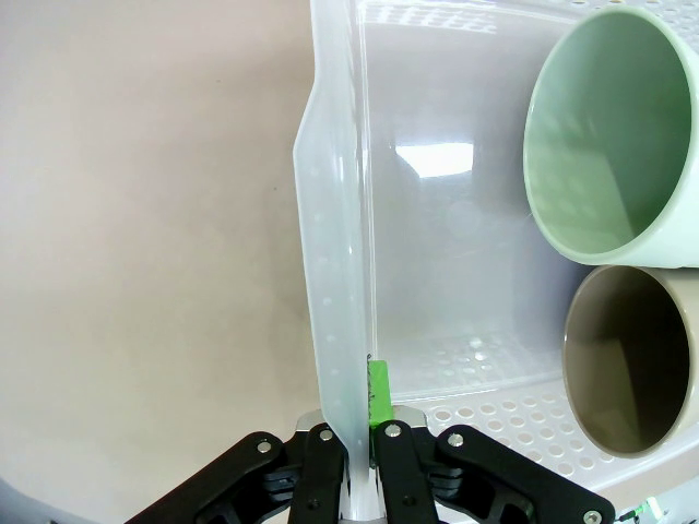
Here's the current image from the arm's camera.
Tell me how far into the scene the spot at x=495, y=362 sits, measured from the camera. Round it.

Looks like 8 inches.

Q: distance between the spot at x=458, y=164 and the spot at x=249, y=104? Round it.

approx 4 inches

Work out how far the spot at x=249, y=104 is from the camera's viewpoint. Round it.

It's about 6 inches away.

